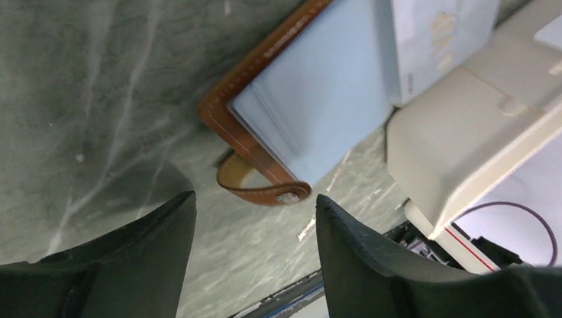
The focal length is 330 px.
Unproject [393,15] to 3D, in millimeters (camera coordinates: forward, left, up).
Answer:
(129, -43, 55)

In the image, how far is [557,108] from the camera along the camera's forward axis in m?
0.195

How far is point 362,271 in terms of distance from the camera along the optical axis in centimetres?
7.5

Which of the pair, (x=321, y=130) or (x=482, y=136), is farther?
(x=482, y=136)

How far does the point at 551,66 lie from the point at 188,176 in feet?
0.732

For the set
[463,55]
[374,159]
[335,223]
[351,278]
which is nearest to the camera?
[351,278]

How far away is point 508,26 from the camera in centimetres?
22.2

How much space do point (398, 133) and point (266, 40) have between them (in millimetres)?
136

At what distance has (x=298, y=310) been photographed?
0.480 meters

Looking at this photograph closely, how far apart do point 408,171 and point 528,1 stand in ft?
0.446

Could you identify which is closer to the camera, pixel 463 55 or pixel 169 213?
pixel 169 213

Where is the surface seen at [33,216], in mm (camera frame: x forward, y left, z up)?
(109, 86, -20)

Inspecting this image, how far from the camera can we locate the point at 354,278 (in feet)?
0.268

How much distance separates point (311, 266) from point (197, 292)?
16.3 centimetres

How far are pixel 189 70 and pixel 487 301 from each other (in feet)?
0.324

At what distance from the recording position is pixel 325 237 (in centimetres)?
12.0

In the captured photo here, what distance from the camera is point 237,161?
0.489 ft

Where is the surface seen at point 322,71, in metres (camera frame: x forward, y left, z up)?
(0.127, -0.016, 0.034)

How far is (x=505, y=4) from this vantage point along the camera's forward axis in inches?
8.08

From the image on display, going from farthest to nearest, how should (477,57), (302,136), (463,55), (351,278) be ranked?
(477,57) → (463,55) → (302,136) → (351,278)

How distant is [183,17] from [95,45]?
0.025m

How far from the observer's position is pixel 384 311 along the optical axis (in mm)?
61

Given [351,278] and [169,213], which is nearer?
[351,278]
